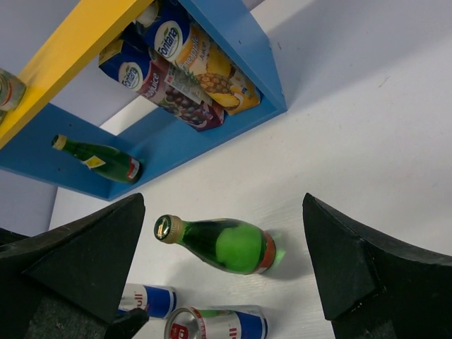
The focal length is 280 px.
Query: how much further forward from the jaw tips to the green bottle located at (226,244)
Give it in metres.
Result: I'd say 0.052 metres.
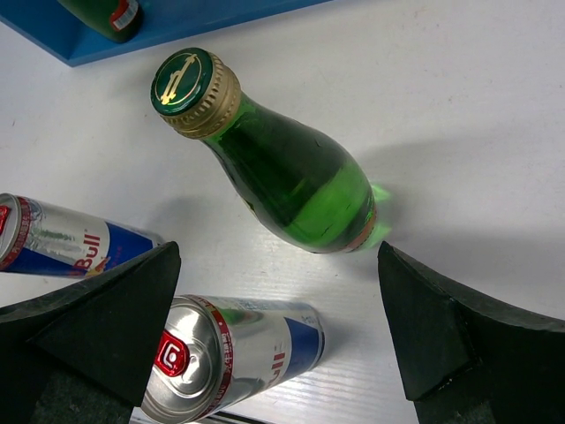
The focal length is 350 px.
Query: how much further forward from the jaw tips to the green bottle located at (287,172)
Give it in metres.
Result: I'd say 0.028 metres.
